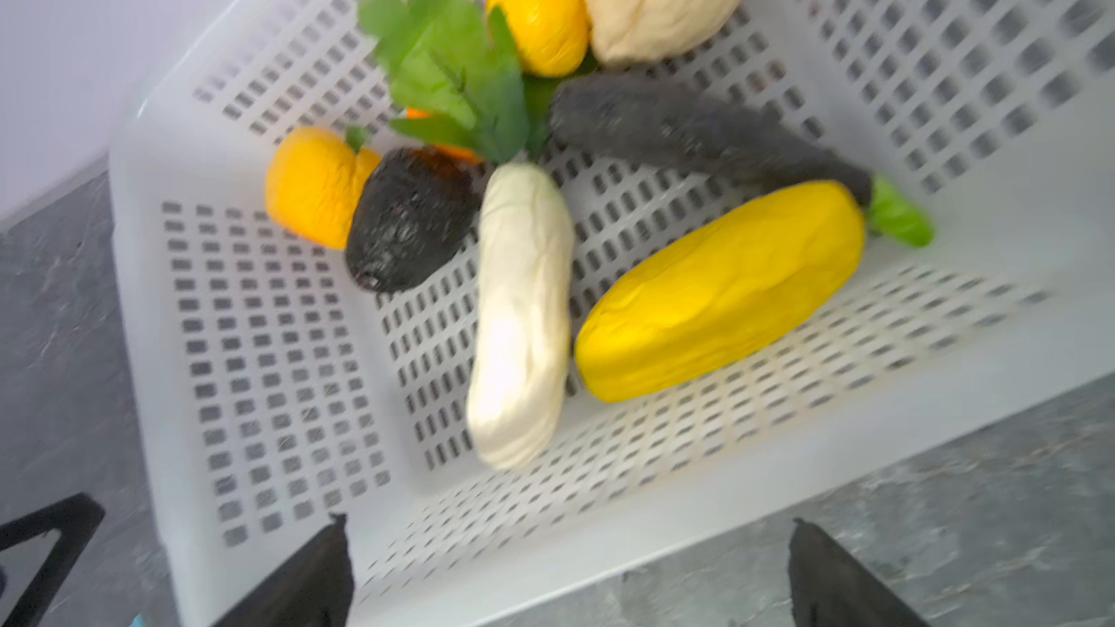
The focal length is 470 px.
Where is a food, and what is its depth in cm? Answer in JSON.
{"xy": [739, 283], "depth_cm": 17.1}
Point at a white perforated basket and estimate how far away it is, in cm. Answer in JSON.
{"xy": [976, 30], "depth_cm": 13.7}
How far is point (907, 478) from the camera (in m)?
0.189
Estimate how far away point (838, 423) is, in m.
0.114
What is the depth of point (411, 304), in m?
0.288
